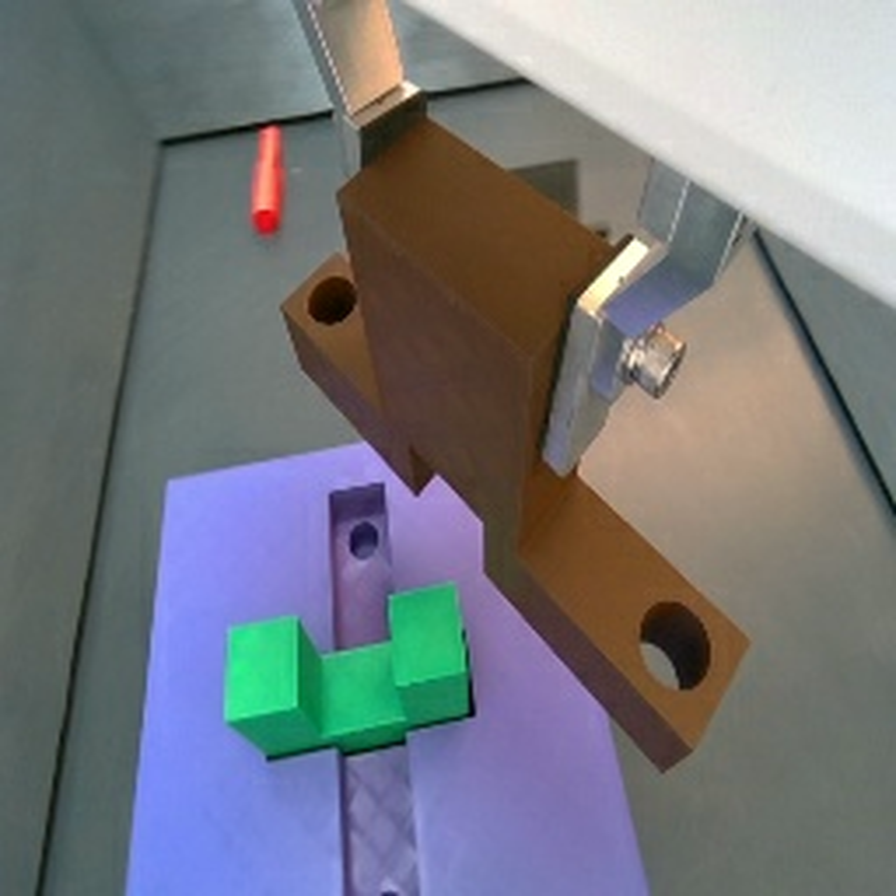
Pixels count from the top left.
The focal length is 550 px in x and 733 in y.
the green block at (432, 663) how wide Approximately 0.030 metres.
